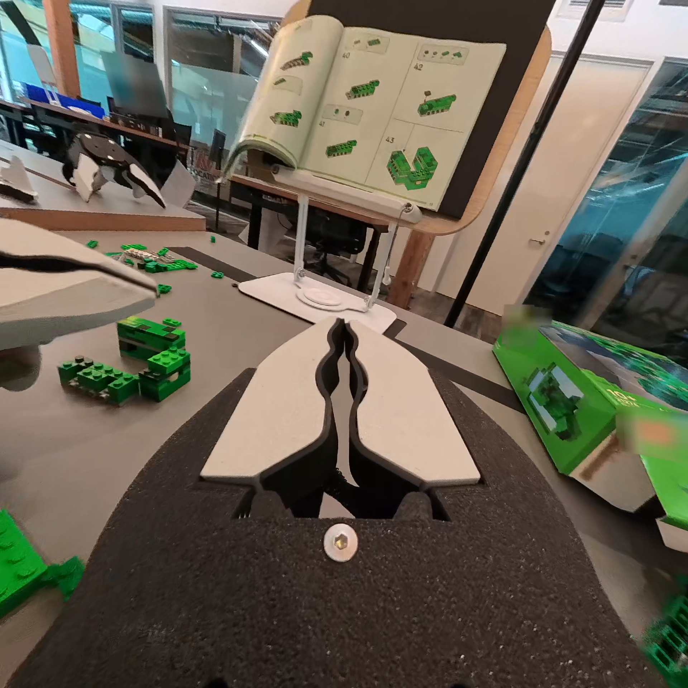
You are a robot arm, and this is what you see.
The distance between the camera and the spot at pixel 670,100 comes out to 2517 mm.
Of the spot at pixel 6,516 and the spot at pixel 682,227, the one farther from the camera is the spot at pixel 682,227.
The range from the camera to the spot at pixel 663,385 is 287 mm.
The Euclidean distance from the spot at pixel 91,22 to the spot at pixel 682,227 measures 8359 mm.
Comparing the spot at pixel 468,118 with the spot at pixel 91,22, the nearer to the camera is the spot at pixel 468,118.
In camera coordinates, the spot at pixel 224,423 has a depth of 75 mm.
